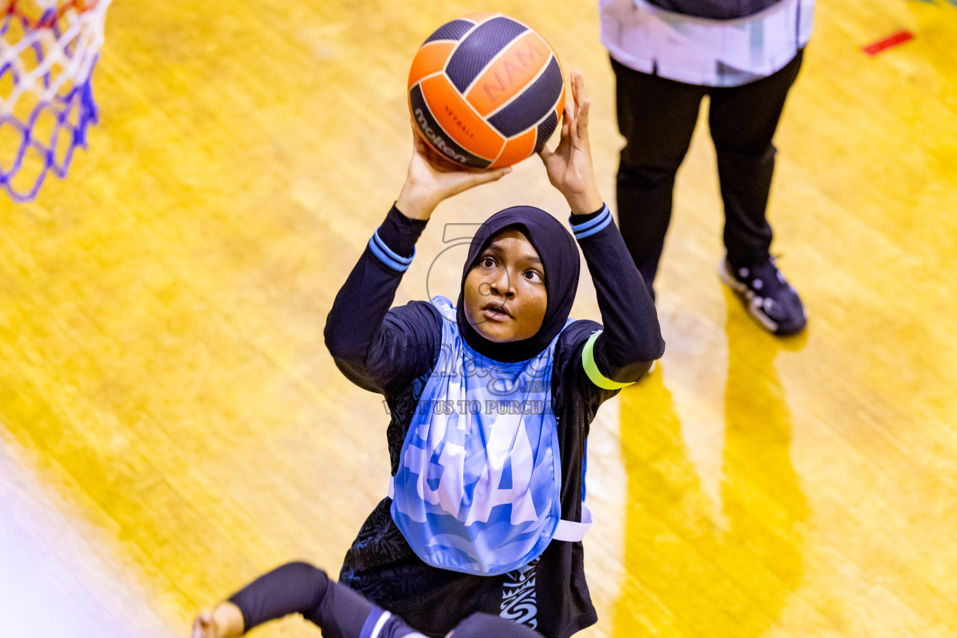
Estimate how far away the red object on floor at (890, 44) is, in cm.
781.2
